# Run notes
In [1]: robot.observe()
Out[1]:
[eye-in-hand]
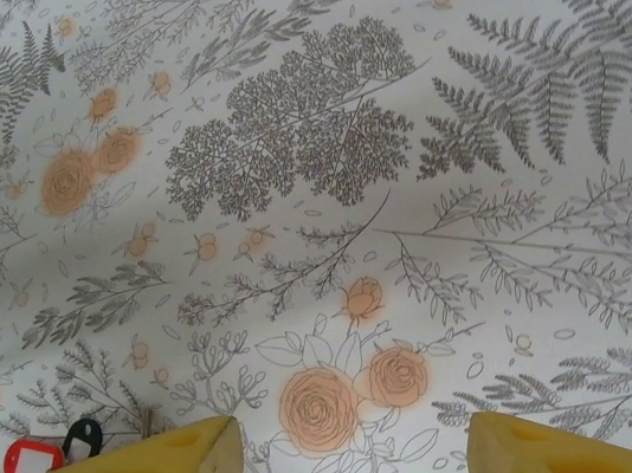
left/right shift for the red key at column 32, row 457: 17.8 centimetres left
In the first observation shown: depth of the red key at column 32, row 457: 25.7 centimetres
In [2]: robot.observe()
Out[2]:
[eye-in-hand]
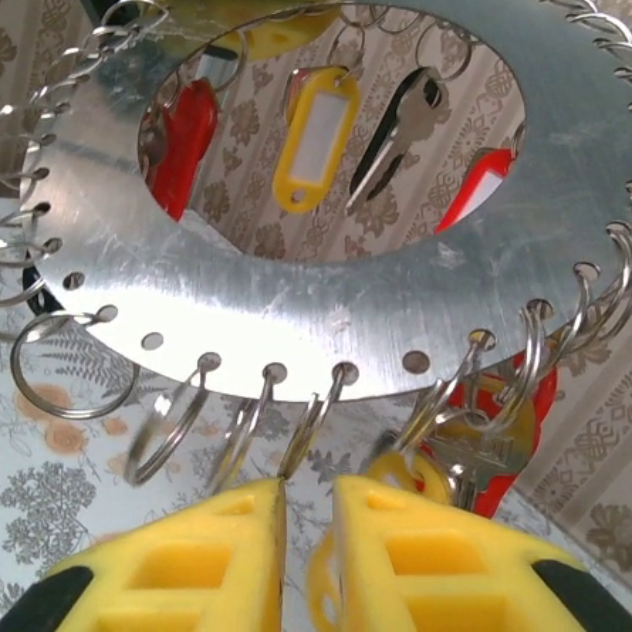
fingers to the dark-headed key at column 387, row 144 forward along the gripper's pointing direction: 10.8 centimetres
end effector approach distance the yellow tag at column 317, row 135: 12.0 centimetres
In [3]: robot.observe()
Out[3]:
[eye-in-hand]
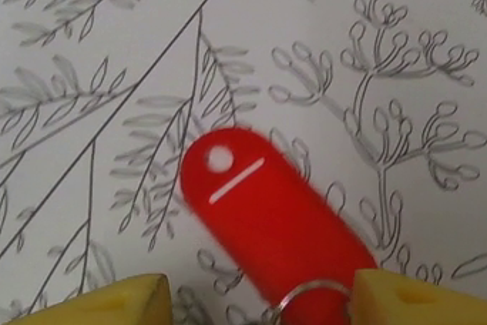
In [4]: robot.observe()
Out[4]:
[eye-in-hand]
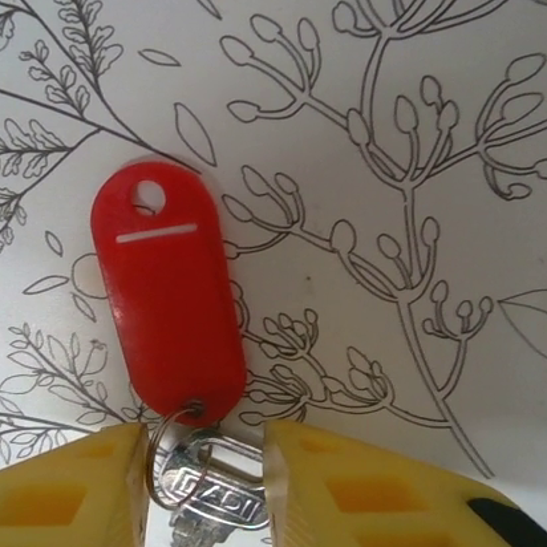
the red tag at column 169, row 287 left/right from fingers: 0.7 centimetres left
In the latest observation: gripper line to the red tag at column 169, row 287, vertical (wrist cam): 2.7 centimetres up
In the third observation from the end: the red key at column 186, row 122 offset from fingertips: 3.5 centimetres left, 4.8 centimetres up and 9.9 centimetres forward
